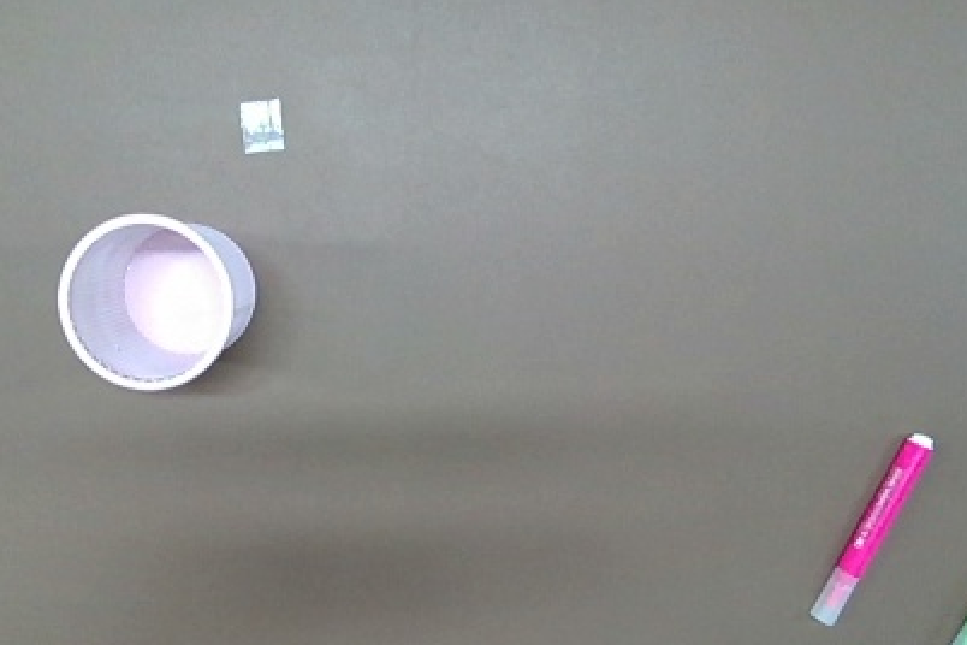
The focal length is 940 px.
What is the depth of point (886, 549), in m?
0.586
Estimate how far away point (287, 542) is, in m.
0.595
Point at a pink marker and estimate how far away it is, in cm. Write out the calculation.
Position in the image: (912, 453)
Edges: (821, 622), (924, 437)
Apparent size = sqrt((924 - 821)^2 + (622 - 437)^2) = 212 px
Actual size: about 13.2 cm
Depth = focal length * actual size / apparent size = 940 * 13.2 / 212 = 58.5 cm
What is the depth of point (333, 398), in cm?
58.0
